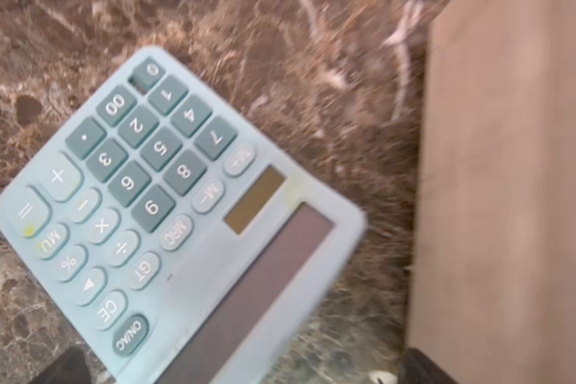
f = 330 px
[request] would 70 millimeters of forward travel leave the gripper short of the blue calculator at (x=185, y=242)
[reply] nope
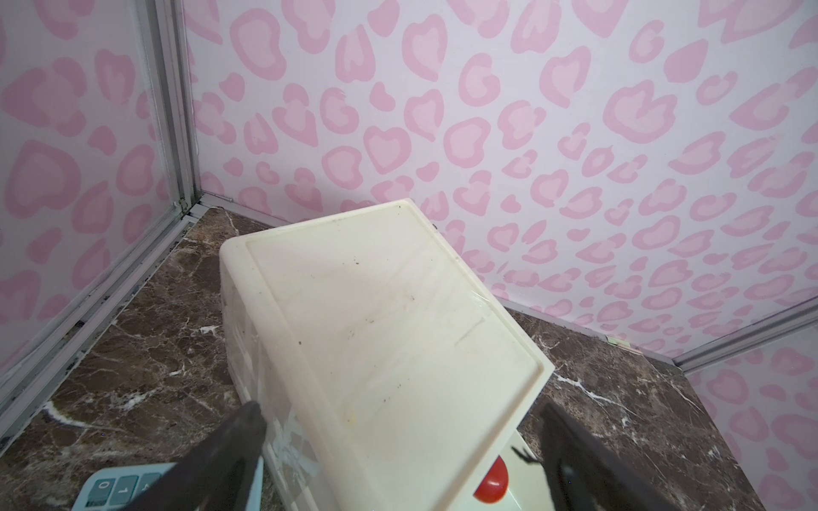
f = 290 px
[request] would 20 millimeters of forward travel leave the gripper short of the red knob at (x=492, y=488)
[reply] yep
